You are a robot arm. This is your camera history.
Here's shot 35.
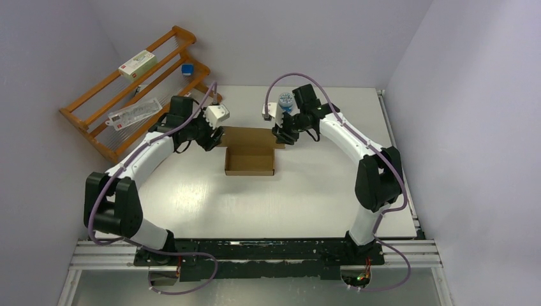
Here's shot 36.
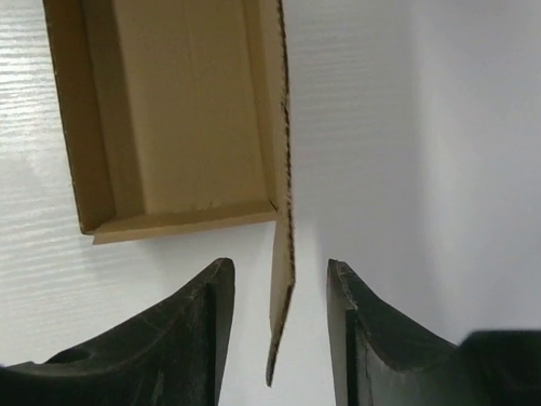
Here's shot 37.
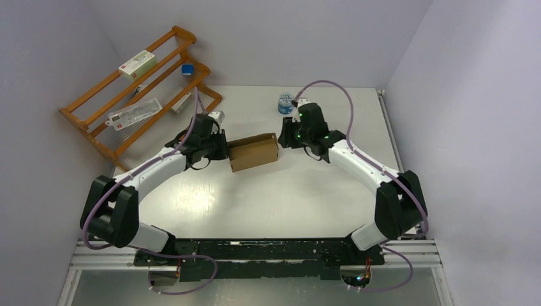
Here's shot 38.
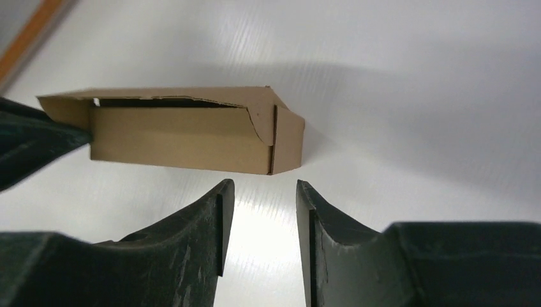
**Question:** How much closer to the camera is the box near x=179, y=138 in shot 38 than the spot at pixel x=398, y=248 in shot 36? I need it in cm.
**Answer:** 6.7cm.

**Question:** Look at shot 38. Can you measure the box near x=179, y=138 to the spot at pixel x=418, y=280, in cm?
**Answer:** 21.1cm.

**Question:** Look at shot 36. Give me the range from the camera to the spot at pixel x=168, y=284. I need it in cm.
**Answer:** 27.8cm.

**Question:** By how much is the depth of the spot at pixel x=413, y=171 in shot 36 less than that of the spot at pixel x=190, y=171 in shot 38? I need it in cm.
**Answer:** 4.3cm.

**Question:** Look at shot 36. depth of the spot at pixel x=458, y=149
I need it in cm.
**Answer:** 28.6cm.

